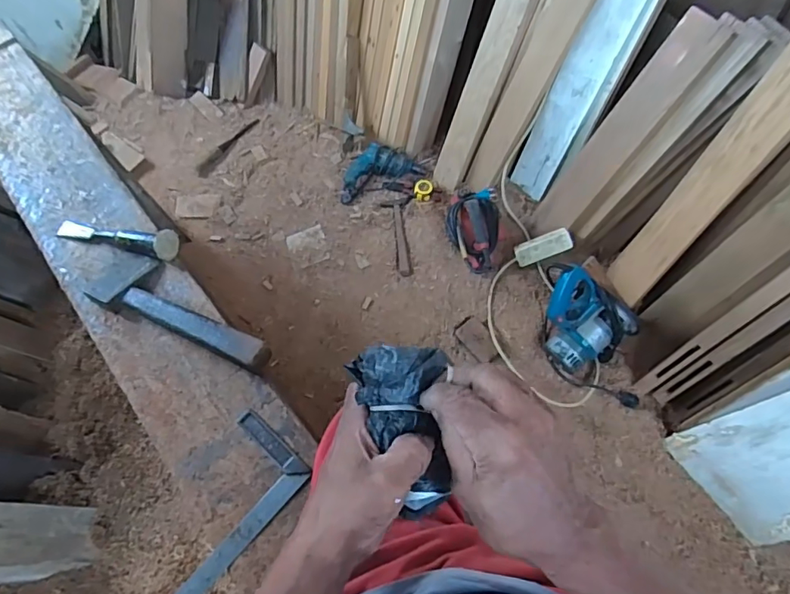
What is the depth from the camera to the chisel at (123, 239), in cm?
87.8
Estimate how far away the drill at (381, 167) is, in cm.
165.2
